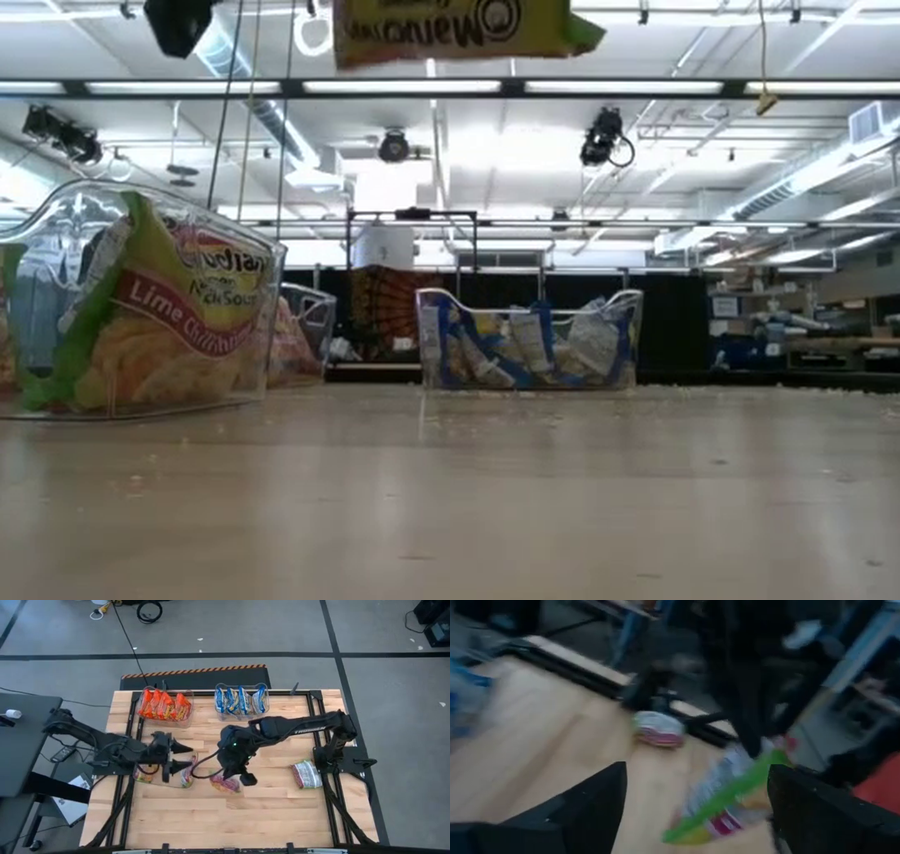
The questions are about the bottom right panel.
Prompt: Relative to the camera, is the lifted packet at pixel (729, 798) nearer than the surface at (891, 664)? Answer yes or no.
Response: yes

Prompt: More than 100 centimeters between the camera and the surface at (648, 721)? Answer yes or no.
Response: no

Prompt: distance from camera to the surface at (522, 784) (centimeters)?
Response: 40.3 centimeters

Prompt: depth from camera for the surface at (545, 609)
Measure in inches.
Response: 142.5 inches

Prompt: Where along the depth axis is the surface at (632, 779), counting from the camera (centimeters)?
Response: 50.7 centimeters

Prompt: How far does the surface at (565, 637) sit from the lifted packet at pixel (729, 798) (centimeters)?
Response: 349.9 centimeters

